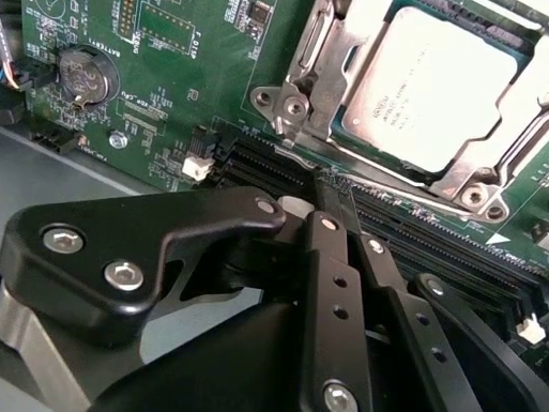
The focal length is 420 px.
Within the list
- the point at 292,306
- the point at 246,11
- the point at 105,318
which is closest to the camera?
the point at 105,318

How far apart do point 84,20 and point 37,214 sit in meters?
0.109

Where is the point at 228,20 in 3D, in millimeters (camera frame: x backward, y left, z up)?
(-142, 15, 61)

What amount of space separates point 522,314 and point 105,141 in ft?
0.613

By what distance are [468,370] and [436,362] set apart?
25 mm

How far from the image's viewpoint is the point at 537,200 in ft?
0.474

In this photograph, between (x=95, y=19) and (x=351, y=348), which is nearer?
(x=351, y=348)

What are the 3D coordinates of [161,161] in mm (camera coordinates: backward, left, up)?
(-184, 48, 19)

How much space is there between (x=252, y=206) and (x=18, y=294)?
0.187 ft

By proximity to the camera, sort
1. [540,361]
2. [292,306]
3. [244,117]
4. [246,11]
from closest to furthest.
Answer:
1. [292,306]
2. [246,11]
3. [244,117]
4. [540,361]

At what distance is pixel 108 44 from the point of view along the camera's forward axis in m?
0.160

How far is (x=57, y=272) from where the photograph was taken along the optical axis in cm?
6.8

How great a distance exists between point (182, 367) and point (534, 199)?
0.135m

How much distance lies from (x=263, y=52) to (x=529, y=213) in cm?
11.0

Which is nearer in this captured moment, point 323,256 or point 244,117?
point 323,256

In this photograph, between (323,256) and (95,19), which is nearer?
(323,256)

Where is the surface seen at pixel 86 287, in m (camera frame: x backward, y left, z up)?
(-0.068, 0.030, -0.013)

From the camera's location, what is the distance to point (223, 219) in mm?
101

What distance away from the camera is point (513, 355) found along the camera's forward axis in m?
0.096

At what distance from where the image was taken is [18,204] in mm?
166

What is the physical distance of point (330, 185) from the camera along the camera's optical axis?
0.149m

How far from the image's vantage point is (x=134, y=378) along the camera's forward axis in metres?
0.062

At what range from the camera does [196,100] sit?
0.162 meters
